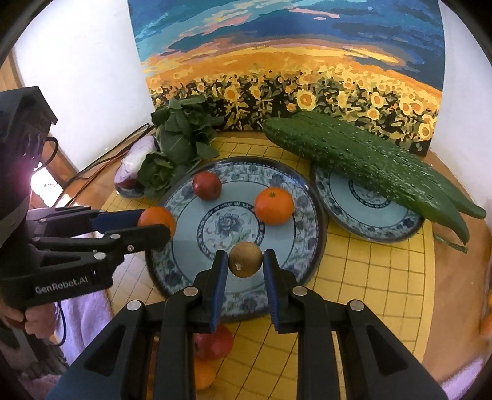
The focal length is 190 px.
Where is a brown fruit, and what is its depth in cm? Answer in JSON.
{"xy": [246, 259], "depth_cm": 11.8}
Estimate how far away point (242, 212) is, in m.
0.19
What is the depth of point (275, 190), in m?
0.16
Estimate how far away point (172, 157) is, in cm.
21.2
